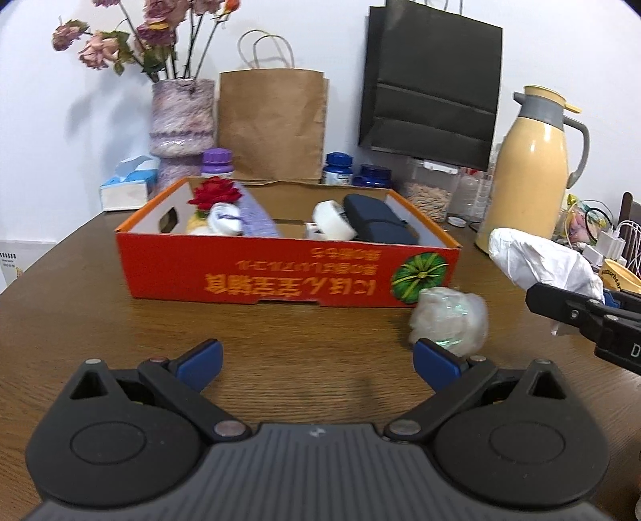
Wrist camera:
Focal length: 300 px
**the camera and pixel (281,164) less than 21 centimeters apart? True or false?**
false

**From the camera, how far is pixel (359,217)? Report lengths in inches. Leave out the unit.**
12.7

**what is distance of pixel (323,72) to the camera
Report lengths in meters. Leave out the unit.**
0.473

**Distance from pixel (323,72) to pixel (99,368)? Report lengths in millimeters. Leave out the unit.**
568

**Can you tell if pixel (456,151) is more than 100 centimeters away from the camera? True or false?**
false

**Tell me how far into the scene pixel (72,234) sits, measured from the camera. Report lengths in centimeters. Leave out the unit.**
36.6

